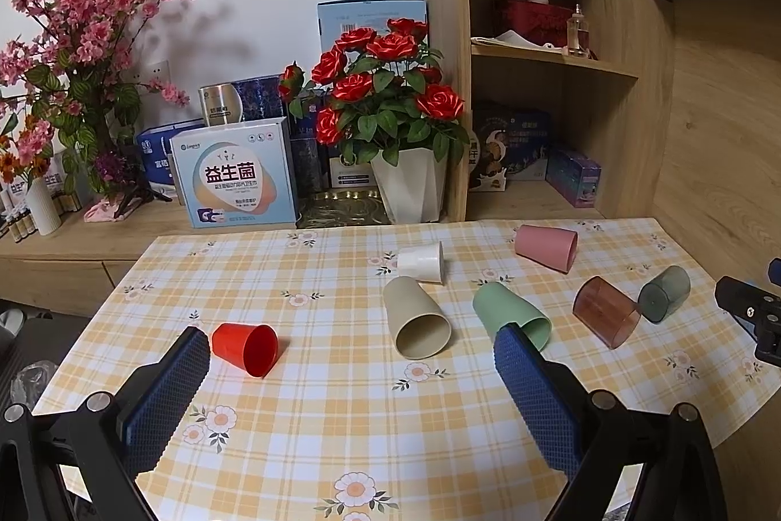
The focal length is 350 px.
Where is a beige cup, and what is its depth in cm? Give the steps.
Pixel: (420, 332)
Opposite edges: (390, 332), (435, 303)
Size in pixels = √((435 - 390)² + (332 - 303)²) = 54 px
Physical size ≈ 6.4 cm
Depth = focal length · physical size / size in pixels = 350 · 6.4 / 54 = 41.5 cm
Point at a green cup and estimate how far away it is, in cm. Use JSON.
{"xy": [496, 306], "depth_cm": 40.4}
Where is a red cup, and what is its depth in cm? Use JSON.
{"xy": [252, 347], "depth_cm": 40.6}
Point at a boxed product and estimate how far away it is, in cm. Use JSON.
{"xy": [236, 174], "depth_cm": 76.0}
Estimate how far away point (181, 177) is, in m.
0.764
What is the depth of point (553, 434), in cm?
6.7
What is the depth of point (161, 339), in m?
0.456
